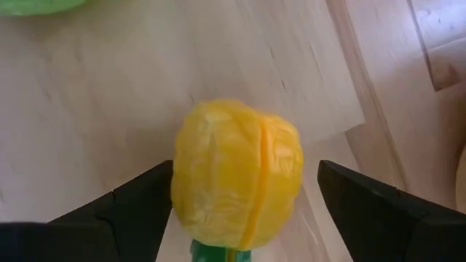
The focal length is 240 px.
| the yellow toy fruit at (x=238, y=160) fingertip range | 4 centimetres |
